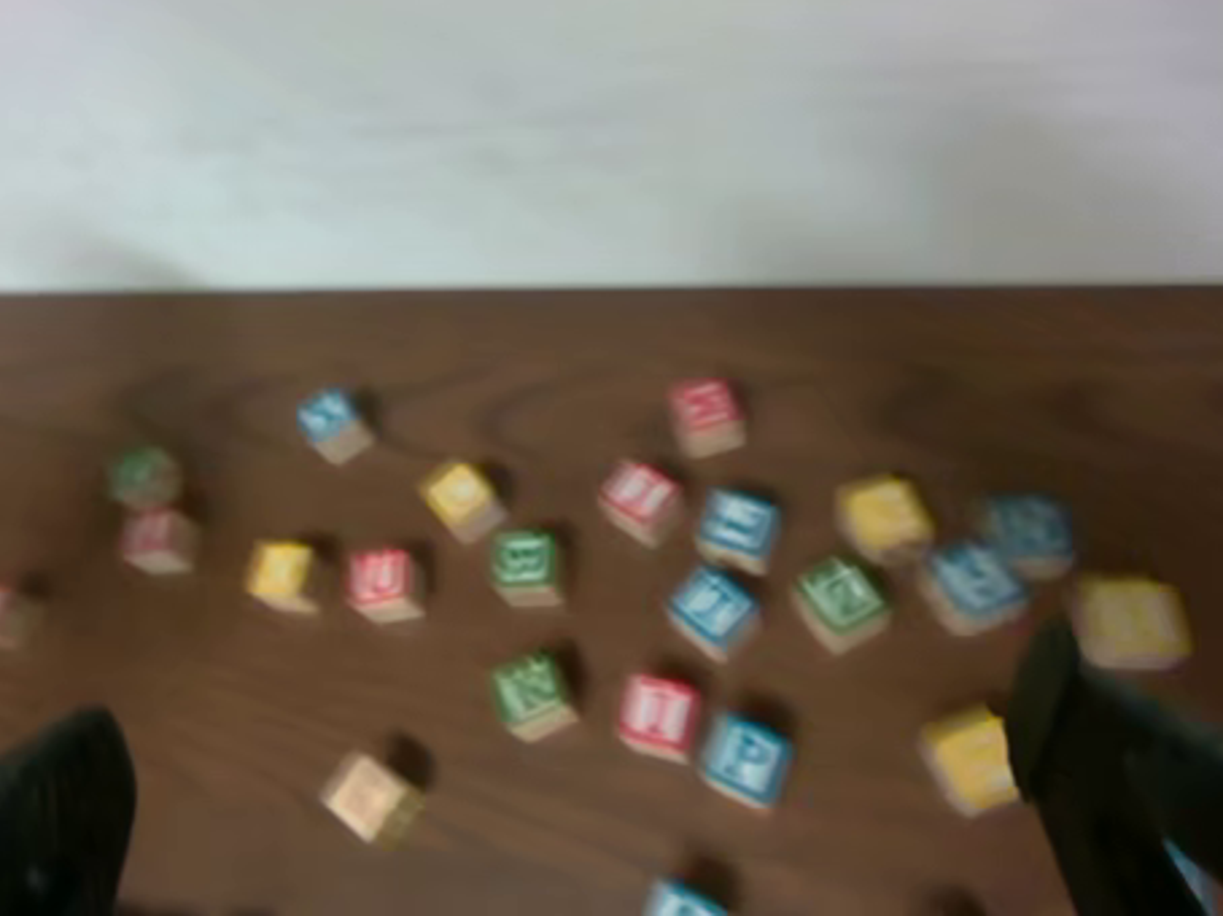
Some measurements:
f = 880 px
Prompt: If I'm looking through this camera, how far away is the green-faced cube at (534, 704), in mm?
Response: 428

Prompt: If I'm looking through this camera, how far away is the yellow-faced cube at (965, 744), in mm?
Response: 372

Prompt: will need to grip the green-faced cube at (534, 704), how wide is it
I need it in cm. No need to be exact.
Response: 3

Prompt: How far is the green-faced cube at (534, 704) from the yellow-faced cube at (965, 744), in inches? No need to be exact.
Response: 8

